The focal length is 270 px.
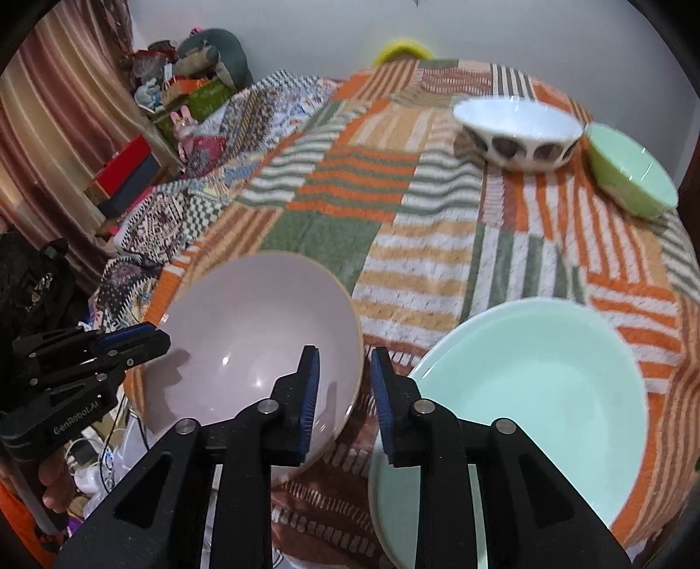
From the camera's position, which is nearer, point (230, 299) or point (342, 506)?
point (342, 506)

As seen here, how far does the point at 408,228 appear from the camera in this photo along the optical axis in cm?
21.5

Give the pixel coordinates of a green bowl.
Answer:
(630, 171)

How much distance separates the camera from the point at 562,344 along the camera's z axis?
0.123 metres

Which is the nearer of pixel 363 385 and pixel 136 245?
pixel 363 385

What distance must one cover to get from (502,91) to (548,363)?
1.862 feet

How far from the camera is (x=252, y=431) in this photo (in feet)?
0.215

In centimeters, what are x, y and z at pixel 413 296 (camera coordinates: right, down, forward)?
(4.9, 0.4, 18.2)

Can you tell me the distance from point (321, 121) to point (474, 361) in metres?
0.543

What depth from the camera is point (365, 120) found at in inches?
12.92

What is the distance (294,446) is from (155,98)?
184.6 cm

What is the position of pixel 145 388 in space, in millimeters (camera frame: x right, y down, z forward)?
(-142, 70, 147)

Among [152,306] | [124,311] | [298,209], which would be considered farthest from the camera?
[124,311]

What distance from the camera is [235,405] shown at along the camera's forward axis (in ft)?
0.556

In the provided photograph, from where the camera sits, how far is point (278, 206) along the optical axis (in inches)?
10.90

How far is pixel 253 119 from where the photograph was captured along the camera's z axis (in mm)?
709

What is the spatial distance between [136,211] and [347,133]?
65.8 centimetres

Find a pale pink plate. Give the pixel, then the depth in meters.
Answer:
(254, 324), 0.192 meters

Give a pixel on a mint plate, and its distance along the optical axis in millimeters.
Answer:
(525, 385), 127 millimeters

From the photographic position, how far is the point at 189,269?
0.254 m
